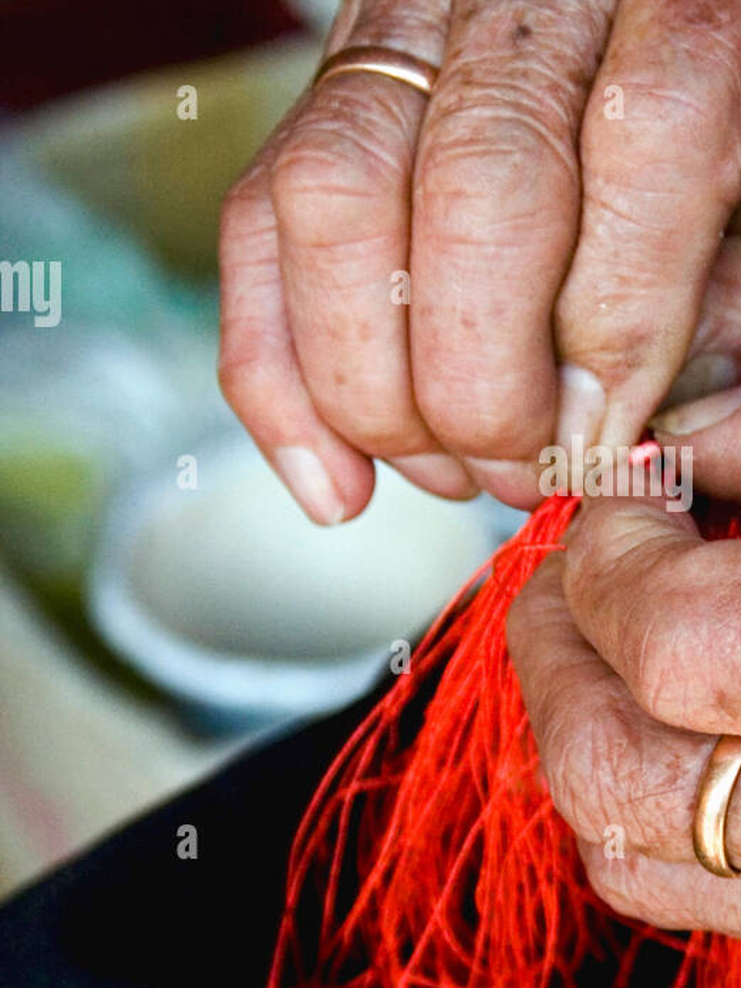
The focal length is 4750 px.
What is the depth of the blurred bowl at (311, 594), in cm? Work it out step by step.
Endpoints: (112, 504), (432, 621)
Physical size ≈ 6.0 cm
Size in pixels = √((432 - 112)² + (621 - 504)²) = 341 px
Depth = focal length · physical size / size in pixels = 4750 · 6.0 / 341 = 83.6 cm
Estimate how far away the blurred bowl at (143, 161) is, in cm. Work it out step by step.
Endpoints: (307, 38), (191, 281)
Physical size ≈ 6.3 cm
Size in pixels = √((307 - 191)² + (281 - 38)²) = 269 px
Depth = focal length · physical size / size in pixels = 4750 · 6.3 / 269 = 111.2 cm
